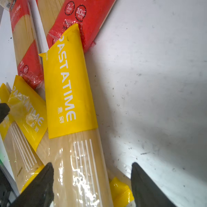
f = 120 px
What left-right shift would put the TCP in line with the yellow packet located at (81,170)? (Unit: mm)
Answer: 12mm to the left
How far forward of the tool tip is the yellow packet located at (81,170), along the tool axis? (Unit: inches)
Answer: About 1.1in
